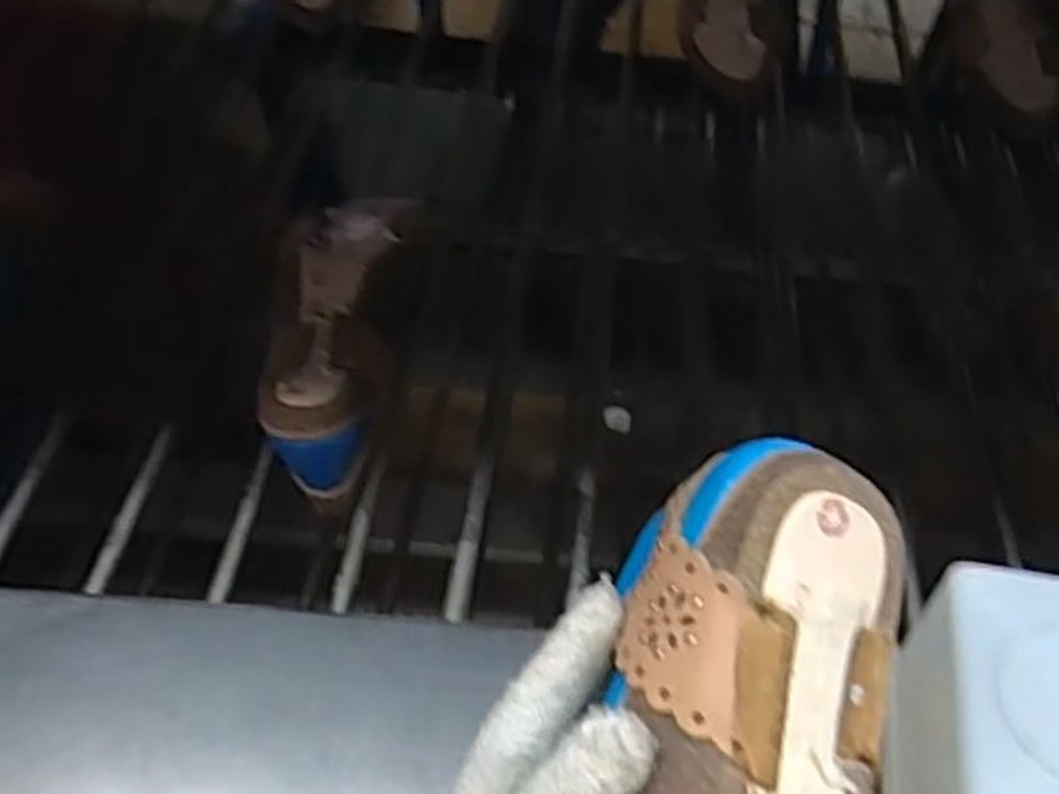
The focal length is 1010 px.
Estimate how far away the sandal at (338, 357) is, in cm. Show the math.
Endpoints: (382, 199), (324, 514)
True size ≈ 20.3 cm
Apparent size = √((382 - 324)² + (514 - 199)²) = 320 px
Depth = focal length · true size / apparent size = 1010 · 20.3 / 320 = 64.1 cm
